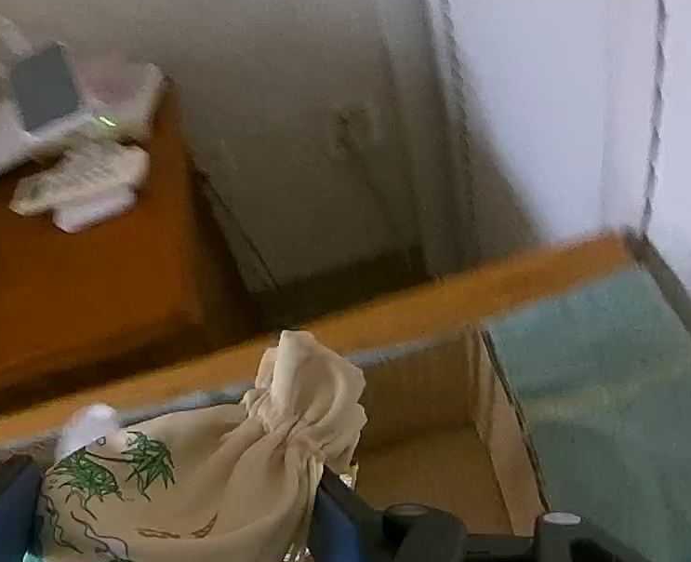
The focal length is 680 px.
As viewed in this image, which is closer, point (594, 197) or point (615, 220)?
point (615, 220)

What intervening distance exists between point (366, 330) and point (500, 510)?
130 mm

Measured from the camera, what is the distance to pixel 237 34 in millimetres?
800

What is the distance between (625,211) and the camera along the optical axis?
41.0 cm

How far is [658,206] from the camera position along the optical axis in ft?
1.24

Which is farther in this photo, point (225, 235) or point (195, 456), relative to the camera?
point (225, 235)

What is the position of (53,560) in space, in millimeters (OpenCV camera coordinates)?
(-52, 53, 113)

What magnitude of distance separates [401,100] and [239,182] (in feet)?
0.82

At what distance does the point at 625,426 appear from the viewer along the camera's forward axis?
30.5cm

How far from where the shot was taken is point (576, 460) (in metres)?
0.30

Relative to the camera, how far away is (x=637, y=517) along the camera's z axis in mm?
273

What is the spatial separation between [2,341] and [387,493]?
0.37 m

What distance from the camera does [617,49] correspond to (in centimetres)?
35.1

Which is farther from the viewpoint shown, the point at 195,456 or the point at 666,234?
the point at 666,234

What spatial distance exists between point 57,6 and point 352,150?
437 millimetres

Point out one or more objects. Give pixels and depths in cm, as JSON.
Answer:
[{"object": "cream drawstring pouch", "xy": [196, 496], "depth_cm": 11.7}, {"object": "nightstand", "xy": [10, 291], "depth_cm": 55.2}]

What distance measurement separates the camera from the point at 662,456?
29.1cm

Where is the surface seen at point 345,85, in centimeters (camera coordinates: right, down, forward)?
(0.7, -25.5, 88.7)
